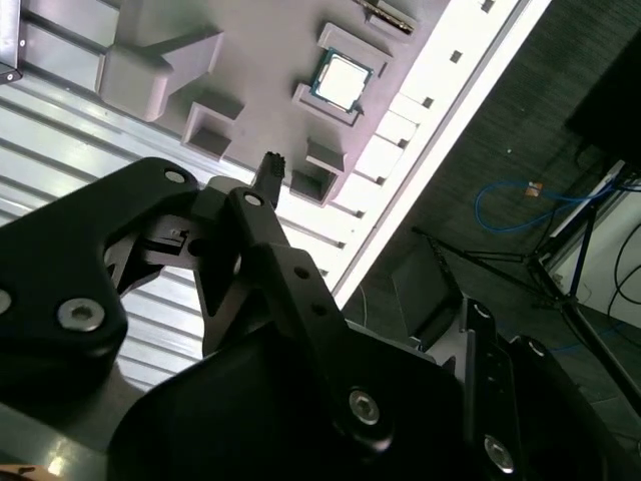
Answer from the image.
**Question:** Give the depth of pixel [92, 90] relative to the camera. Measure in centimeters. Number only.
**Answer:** 33.4

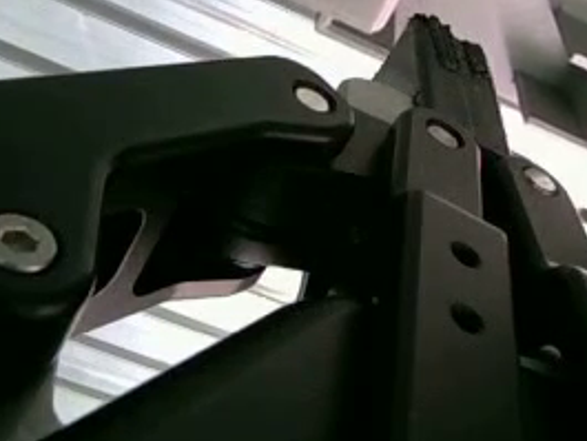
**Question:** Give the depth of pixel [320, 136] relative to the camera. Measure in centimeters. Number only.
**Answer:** 11.2

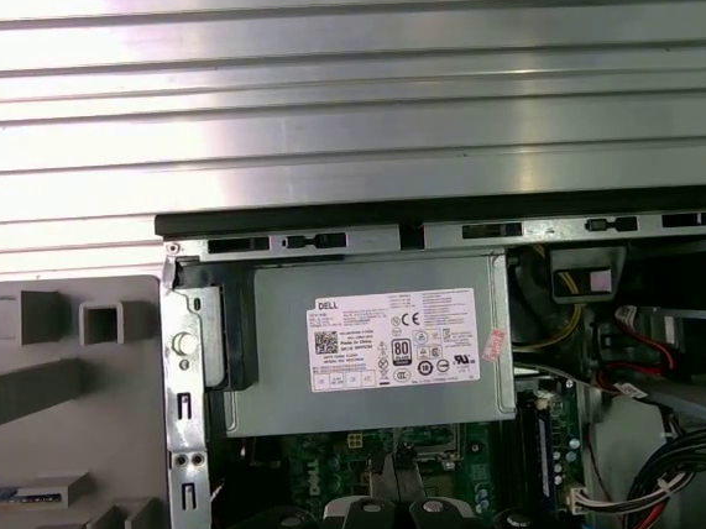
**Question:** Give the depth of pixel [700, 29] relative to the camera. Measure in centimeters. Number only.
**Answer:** 39.7

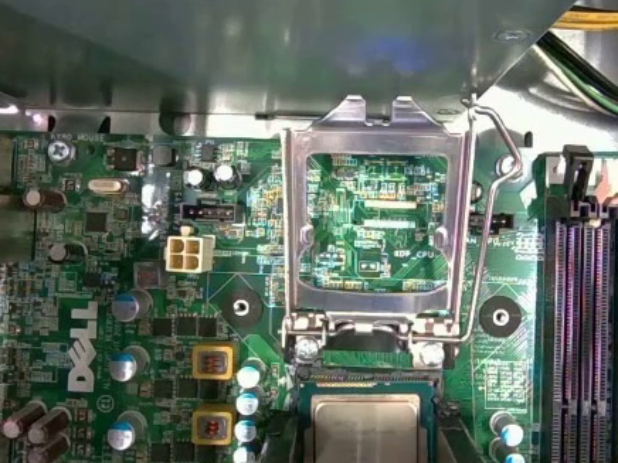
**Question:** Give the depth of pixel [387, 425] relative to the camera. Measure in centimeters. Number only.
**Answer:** 15.5

